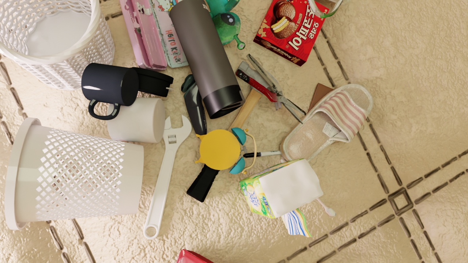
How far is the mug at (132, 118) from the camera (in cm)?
69.3
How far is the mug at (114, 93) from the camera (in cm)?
62.2
